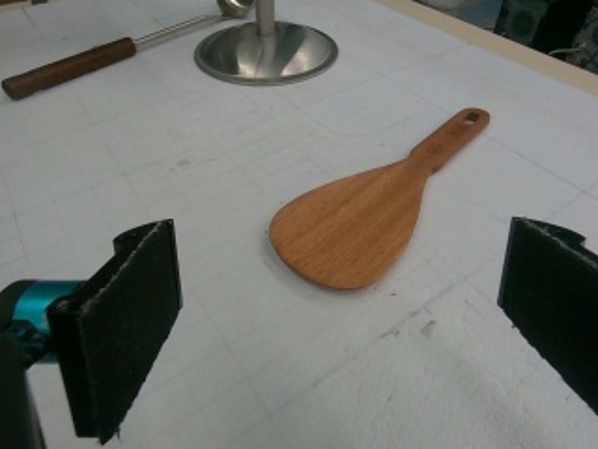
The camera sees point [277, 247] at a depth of 0.230 m.
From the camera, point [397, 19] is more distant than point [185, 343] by 0.283 m.
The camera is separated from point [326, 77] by 0.382 m.
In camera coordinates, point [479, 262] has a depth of 0.232 m.
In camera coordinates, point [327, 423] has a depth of 0.173 m.
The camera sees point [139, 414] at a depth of 0.176 m.
